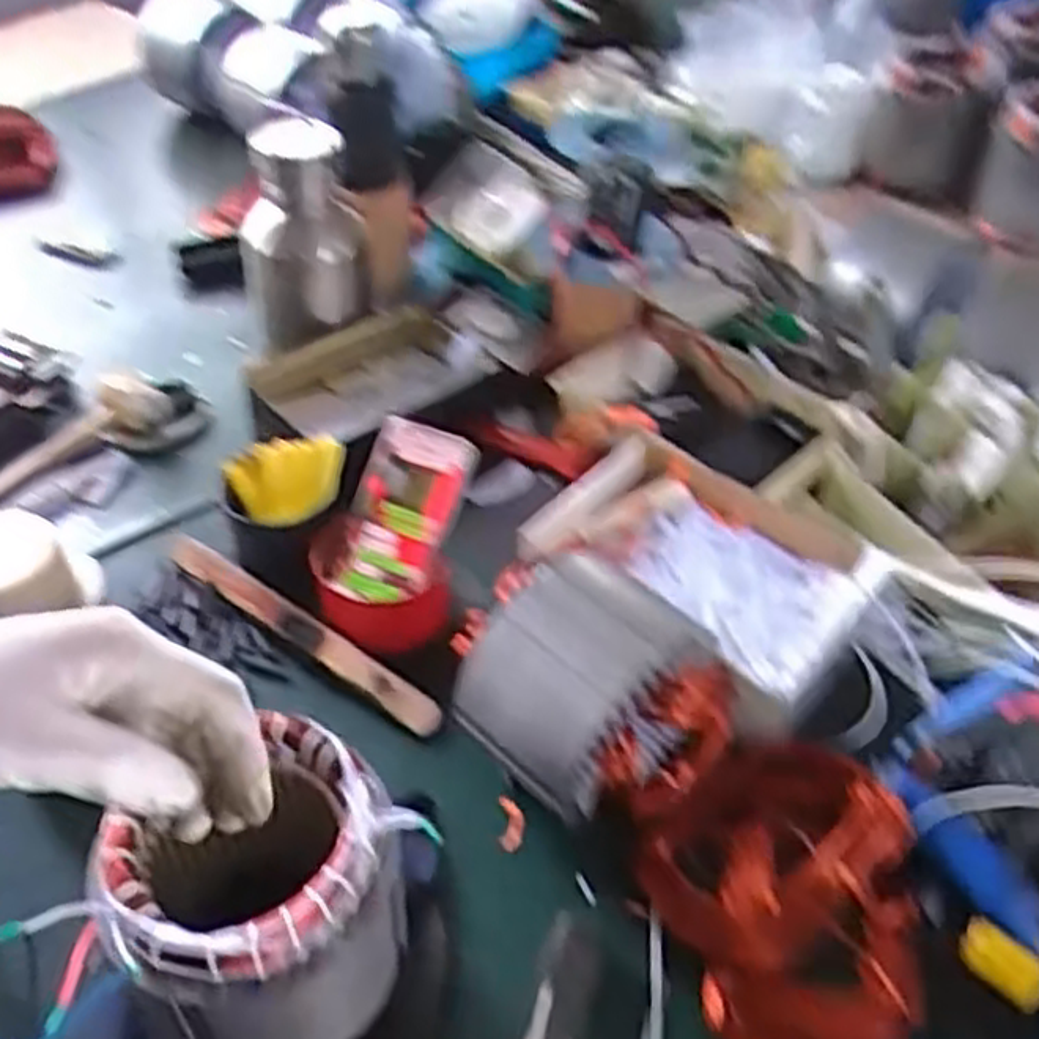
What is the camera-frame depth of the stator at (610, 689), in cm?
69.2
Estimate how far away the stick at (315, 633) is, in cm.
81.0
